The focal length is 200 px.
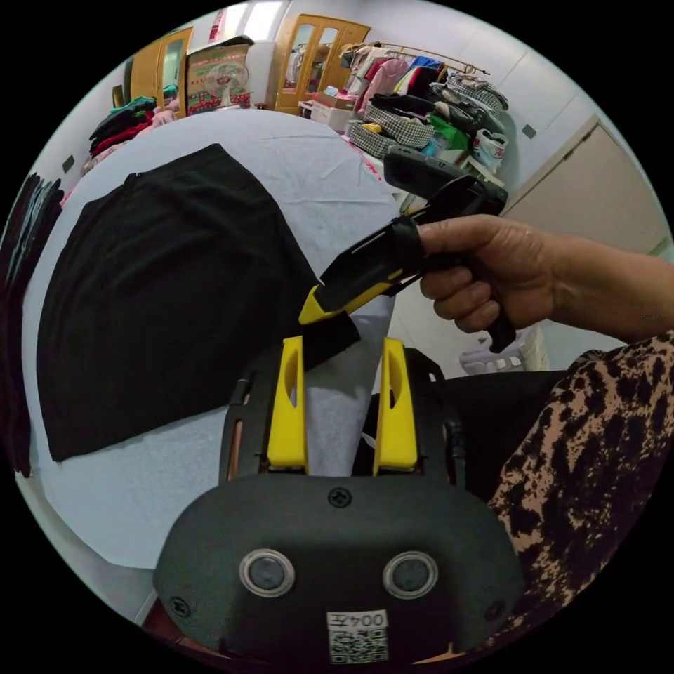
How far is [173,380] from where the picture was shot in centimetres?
16.8

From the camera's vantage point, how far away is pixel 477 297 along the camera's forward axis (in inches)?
5.41

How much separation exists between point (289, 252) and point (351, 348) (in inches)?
5.83

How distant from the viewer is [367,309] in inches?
10.22

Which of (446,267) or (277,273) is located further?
(277,273)

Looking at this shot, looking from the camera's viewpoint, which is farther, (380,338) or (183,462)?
(380,338)

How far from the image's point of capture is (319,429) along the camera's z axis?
20.4 cm

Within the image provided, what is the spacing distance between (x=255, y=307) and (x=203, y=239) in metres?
0.129

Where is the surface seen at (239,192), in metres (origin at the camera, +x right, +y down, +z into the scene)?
(-0.158, -0.236, 0.235)

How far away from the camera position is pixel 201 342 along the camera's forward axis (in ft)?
0.607

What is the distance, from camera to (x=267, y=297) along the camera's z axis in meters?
0.217

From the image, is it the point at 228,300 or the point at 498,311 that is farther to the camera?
the point at 228,300

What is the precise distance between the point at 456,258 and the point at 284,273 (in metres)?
0.189

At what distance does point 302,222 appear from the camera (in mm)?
266

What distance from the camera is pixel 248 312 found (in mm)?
207

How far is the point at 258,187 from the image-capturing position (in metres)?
0.255

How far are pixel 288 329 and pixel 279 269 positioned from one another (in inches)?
3.06

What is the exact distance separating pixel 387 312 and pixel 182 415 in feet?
0.938

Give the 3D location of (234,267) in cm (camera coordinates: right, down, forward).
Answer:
(-12.7, -9.2, 21.2)

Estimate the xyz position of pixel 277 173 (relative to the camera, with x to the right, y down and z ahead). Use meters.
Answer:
(-0.115, -0.318, 0.280)

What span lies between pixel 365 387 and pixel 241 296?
0.592ft
